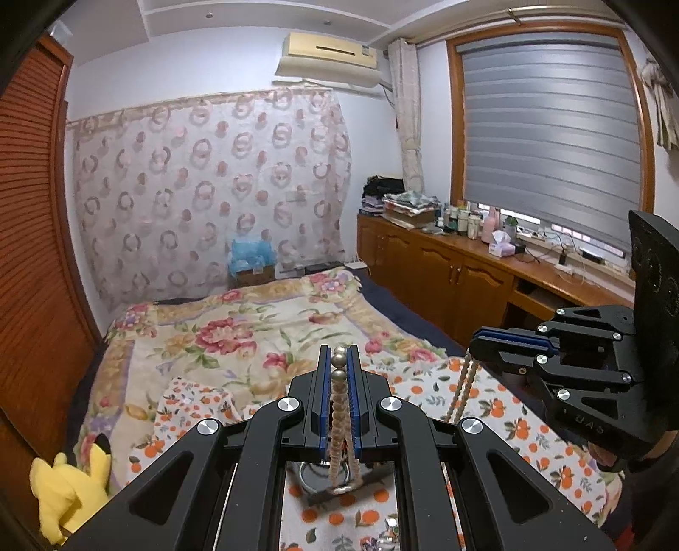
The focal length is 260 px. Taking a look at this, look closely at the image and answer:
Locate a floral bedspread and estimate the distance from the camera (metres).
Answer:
(238,339), 1.026 metres

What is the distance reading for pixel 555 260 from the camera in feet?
3.852

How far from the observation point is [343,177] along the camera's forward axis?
2100 mm

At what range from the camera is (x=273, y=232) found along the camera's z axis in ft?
6.715

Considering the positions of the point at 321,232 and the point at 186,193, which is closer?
the point at 186,193

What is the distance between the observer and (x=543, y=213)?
124.8 cm

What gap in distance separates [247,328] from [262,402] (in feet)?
1.499

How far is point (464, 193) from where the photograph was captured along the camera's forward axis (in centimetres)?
179.7

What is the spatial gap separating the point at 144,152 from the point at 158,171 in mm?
205

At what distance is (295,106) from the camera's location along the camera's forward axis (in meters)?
1.688

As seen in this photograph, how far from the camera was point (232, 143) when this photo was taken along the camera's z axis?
1.619 meters

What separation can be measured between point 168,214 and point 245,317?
3.760 feet

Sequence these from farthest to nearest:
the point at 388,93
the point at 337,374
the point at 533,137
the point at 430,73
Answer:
the point at 388,93, the point at 430,73, the point at 533,137, the point at 337,374

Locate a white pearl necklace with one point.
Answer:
(339, 424)

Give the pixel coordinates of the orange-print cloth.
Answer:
[487,407]

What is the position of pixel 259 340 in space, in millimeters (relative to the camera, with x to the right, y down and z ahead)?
(-328, 214, 1026)

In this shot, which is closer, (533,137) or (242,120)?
(533,137)

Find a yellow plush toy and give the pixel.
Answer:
(68, 491)

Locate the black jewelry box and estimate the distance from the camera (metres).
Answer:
(314, 479), 0.276 metres

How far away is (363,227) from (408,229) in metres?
0.597

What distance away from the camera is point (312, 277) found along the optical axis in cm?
154.4

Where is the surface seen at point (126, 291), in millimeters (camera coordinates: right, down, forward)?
(-1713, 23, 1584)
